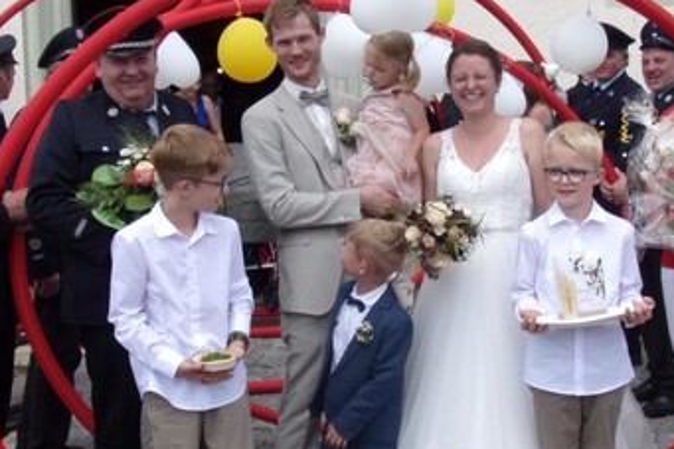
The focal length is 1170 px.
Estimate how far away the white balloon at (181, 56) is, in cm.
605.5
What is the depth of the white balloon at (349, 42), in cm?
531.6
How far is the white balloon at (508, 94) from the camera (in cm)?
625.0
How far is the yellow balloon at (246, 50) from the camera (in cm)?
552.3
